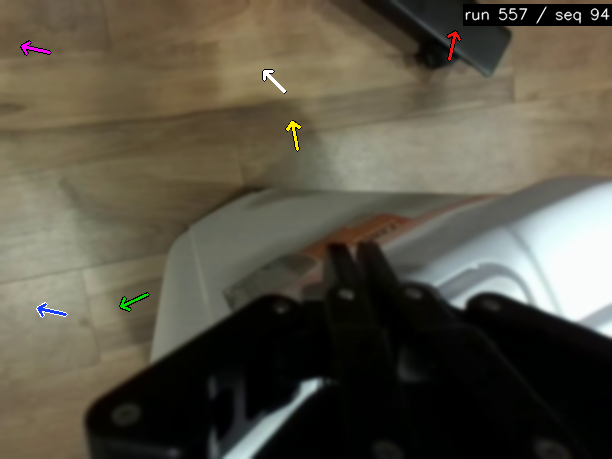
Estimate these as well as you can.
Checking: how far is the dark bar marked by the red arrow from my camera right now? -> Around 75.0 cm
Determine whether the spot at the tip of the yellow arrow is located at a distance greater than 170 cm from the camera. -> No
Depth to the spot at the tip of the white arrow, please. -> Around 76.0 cm
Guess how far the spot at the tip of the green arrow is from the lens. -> Around 73.1 cm
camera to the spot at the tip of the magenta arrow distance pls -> Around 64.9 cm
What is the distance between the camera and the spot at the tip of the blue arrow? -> Around 69.4 cm
